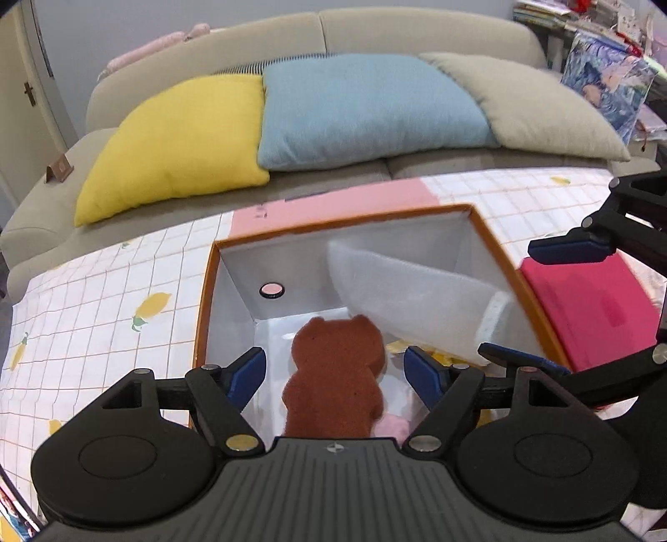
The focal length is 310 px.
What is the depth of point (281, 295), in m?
0.284
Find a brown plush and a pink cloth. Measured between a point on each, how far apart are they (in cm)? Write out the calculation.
Brown plush: pixel (332, 397), depth ≈ 20.9 cm
Pink cloth: pixel (390, 426), depth ≈ 22.3 cm
Offset across the image ≈ 5.5 cm
Depth offset = 22.3 - 20.9 = 1.4 cm
Straight-line distance = sqrt(offset across the image^2 + depth offset^2) = sqrt(5.5^2 + 1.4^2) = 5.7 cm
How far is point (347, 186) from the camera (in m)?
0.495
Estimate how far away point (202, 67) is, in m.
0.834
